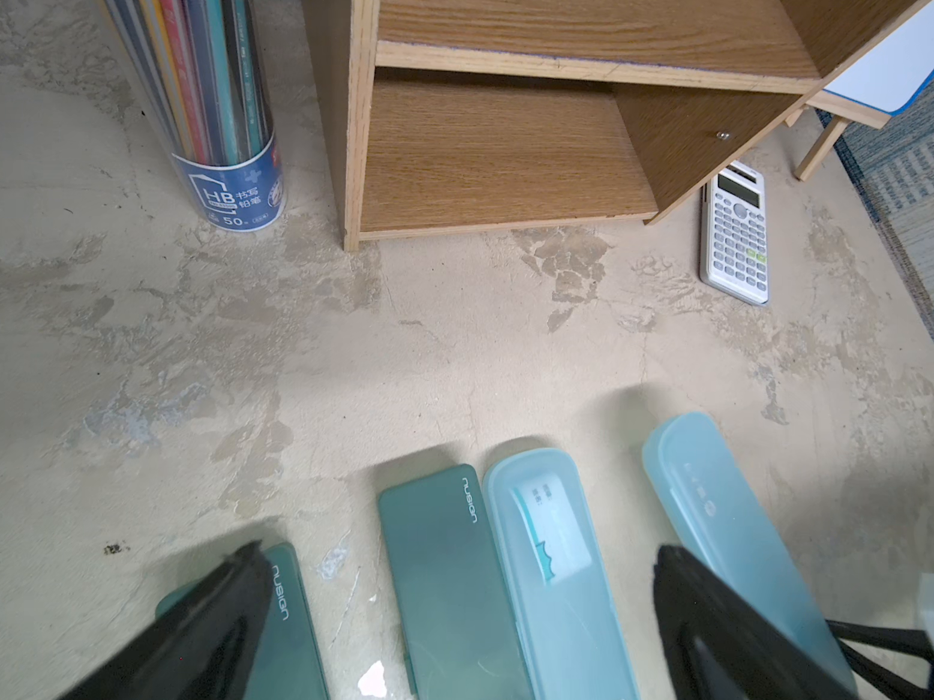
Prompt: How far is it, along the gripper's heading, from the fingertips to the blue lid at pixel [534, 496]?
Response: 0.147 meters.

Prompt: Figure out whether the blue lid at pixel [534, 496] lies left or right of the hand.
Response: Right.

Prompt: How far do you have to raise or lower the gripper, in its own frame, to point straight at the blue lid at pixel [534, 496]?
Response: Down: 0.138 meters.

